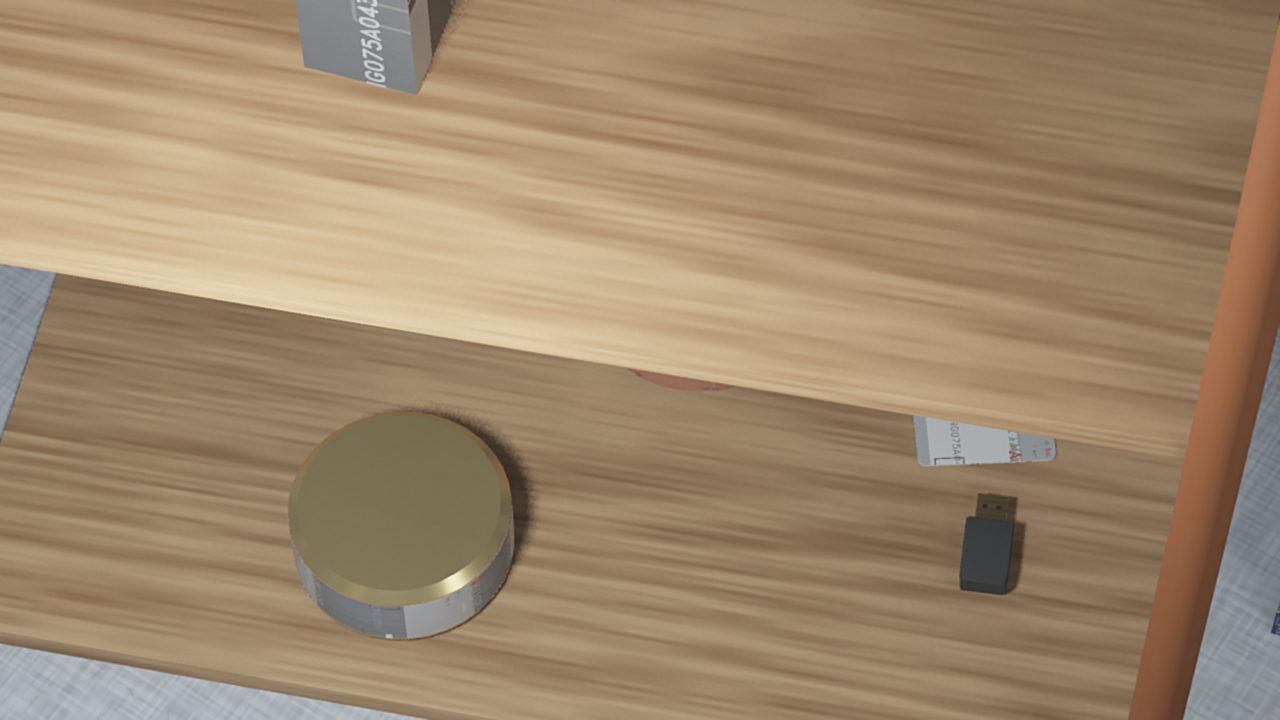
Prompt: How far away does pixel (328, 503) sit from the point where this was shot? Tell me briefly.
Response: The image puts pixel (328, 503) at a depth of 1.46 m.

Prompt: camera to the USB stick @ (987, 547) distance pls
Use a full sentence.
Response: Relative to the camera, the USB stick @ (987, 547) sits at a depth of 1.48 m.

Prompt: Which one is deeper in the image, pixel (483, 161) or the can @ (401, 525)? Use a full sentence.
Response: Between the can @ (401, 525) and pixel (483, 161), the more distant from the lens is the can @ (401, 525).

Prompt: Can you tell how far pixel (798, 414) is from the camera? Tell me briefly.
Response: Pixel (798, 414) lies at roughly 1.52 m from the camera.

